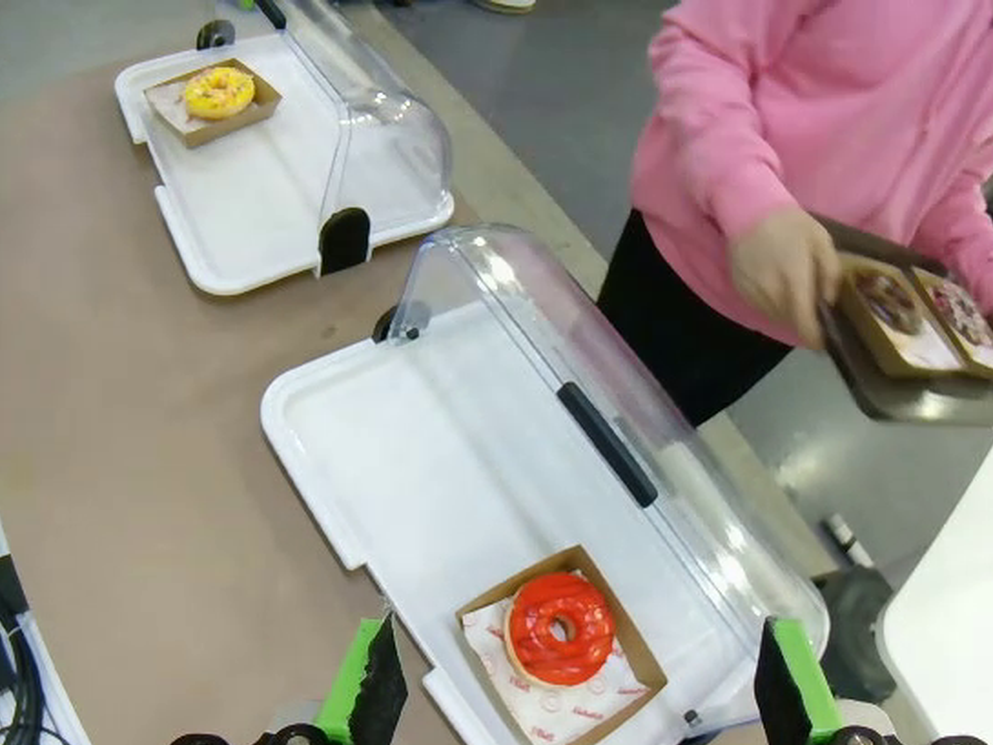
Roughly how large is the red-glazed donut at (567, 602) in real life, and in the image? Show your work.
Physical size ≈ 9.2 cm
Opposite edges: (559, 572), (559, 685)
Size in the image = 685 − 572 = 113 px
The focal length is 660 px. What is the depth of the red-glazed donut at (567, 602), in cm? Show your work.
Distance = focal length × physical size ÷ size in the image = 660 × 9.2 ÷ 113 = 53.7 cm
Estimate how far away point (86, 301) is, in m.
0.511
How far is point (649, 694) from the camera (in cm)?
52.3
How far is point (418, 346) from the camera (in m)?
0.619
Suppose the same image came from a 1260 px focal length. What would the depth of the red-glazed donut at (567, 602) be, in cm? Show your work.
Distance = focal length × physical size ÷ size in the image = 1260 × 9.2 ÷ 113 = 102.6 cm
